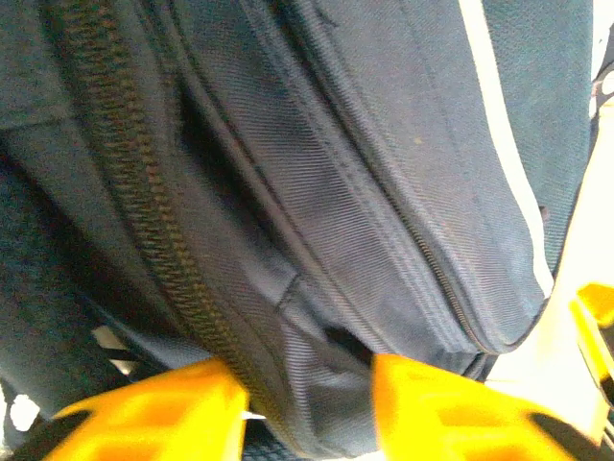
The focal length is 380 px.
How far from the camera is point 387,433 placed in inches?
3.18

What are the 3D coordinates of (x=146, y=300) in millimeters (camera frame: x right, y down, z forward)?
(-34, 14, 80)

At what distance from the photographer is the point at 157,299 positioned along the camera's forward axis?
0.256 ft

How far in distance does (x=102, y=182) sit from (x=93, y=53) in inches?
0.86

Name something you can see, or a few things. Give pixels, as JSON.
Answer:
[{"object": "bag", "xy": [336, 173]}]

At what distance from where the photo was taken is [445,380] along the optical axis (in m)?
0.076

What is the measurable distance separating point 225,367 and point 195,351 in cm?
1.1

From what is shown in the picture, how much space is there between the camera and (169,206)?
0.233 ft

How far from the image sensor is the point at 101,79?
2.49 inches

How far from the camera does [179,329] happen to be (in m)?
0.082

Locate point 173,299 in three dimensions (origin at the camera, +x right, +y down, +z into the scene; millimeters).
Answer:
(-27, 13, 76)

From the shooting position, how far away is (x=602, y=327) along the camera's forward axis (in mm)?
241

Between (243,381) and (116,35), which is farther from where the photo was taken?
(243,381)

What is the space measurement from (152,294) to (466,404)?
66 millimetres

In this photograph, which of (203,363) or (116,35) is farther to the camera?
(203,363)

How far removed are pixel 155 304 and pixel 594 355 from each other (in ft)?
1.044

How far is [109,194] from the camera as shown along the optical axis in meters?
0.070
